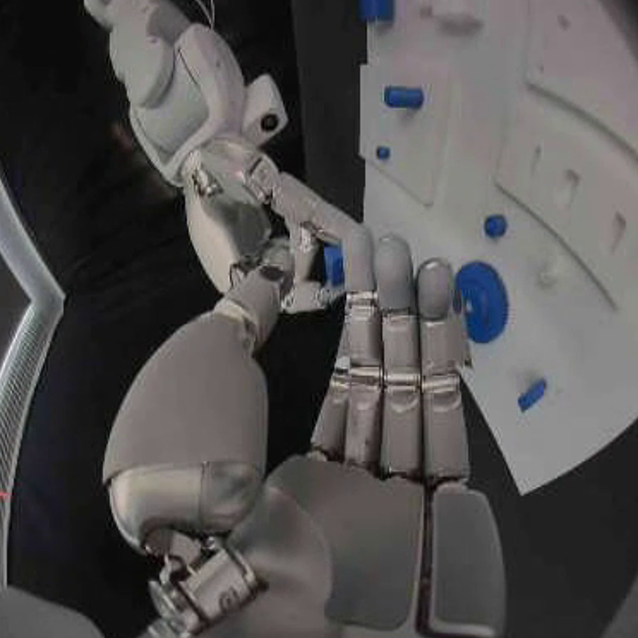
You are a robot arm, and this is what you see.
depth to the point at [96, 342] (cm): 85.8
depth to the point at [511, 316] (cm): 16.2
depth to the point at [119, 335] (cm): 86.3
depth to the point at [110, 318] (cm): 93.7
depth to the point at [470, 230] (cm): 18.6
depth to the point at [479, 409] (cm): 23.0
